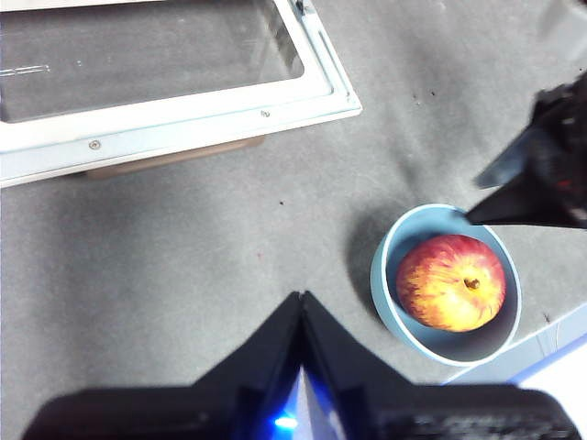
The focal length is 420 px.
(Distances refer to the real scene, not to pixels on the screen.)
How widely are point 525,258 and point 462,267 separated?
0.140 metres

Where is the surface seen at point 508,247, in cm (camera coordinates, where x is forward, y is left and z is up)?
(40.4, -20.1, -2.6)

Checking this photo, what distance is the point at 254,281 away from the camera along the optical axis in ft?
1.038

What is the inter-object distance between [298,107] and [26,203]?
0.678 ft

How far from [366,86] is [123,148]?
24.6 cm

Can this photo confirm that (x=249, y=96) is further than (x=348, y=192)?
No

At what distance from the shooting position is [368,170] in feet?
1.258

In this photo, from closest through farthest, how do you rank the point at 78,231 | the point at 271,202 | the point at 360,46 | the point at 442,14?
1. the point at 78,231
2. the point at 271,202
3. the point at 360,46
4. the point at 442,14

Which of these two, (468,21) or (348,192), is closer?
(348,192)

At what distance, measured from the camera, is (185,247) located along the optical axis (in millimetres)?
309

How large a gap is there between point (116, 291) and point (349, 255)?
0.589 feet

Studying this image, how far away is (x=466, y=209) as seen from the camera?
1.325 feet

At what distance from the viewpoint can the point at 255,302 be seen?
1.020 feet

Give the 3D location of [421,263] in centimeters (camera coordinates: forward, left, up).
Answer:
(31.5, -9.1, -3.3)

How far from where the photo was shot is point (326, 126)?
387 mm

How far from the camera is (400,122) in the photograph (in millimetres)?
414

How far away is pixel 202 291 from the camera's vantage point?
30.2 centimetres
